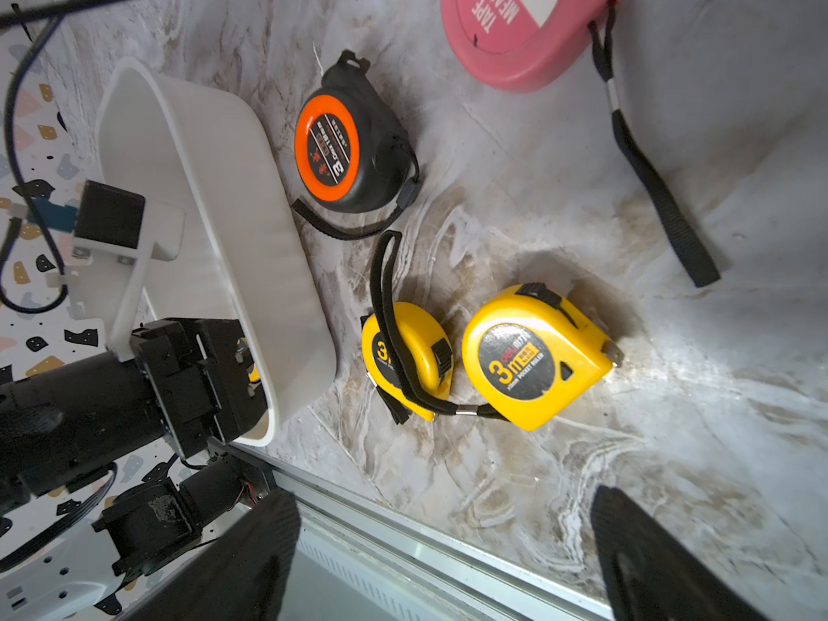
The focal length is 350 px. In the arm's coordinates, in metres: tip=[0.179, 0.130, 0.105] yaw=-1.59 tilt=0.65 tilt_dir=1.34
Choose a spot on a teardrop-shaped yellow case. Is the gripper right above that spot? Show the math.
Teardrop-shaped yellow case: pixel (527, 360)
Spot straight below the gripper: (546, 390)
Gap right in the picture ≈ -0.009 m
Gap up in the picture ≈ 0.011 m
Picture right, in the arm's axes = (cos(yaw), sin(yaw)) = (cos(-1.59), sin(-1.59)) = (-0.019, -1.000)
Picture up, in the arm's axes = (-sin(yaw), cos(yaw)) = (1.000, -0.019)
Move = gap right × picture right + gap up × picture up = -0.009 × (-0.019, -1.000) + 0.011 × (1.000, -0.019) = (0.011, 0.009) m
New position = tip + move = (0.179, 0.130) + (0.011, 0.009) = (0.190, 0.139) m
Length of the move = √(0.011² + 0.009²) = 0.014 m
Lined up (within 0.02 m)? 0.014 < 0.02, so yes
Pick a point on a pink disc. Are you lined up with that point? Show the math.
Pink disc: pixel (517, 48)
Spot straight below the gripper: (546, 390)
Gap right in the picture ≈ -0.023 m
Gap up in the picture ≈ 0.119 m
Picture right, in the arm's axes = (cos(yaw), sin(yaw)) = (cos(-1.59), sin(-1.59)) = (-0.019, -1.000)
Picture up, in the arm's axes = (-sin(yaw), cos(yaw)) = (1.000, -0.019)
Move = gap right × picture right + gap up × picture up = -0.023 × (-0.019, -1.000) + 0.119 × (1.000, -0.019) = (0.119, 0.021) m
New position = tip + move = (0.179, 0.130) + (0.119, 0.021) = (0.298, 0.151) m
Length of the move = √(0.119² + 0.021²) = 0.121 m
Lined up (within 0.02 m)? 0.121 ≥ 0.02, so no
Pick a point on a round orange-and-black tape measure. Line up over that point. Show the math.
Round orange-and-black tape measure: pixel (344, 150)
Spot straight below the gripper: (546, 390)
Gap right in the picture ≈ -0.102 m
Gap up in the picture ≈ 0.090 m
Picture right, in the arm's axes = (cos(yaw), sin(yaw)) = (cos(-1.59), sin(-1.59)) = (-0.019, -1.000)
Picture up, in the arm's axes = (-sin(yaw), cos(yaw)) = (1.000, -0.019)
Move = gap right × picture right + gap up × picture up = -0.102 × (-0.019, -1.000) + 0.090 × (1.000, -0.019) = (0.092, 0.100) m
New position = tip + move = (0.179, 0.130) + (0.092, 0.100) = (0.271, 0.230) m
Length of the move = √(0.092² + 0.100²) = 0.136 m
Lined up already (within 0.02 m)? 0.136 ≥ 0.02, so no
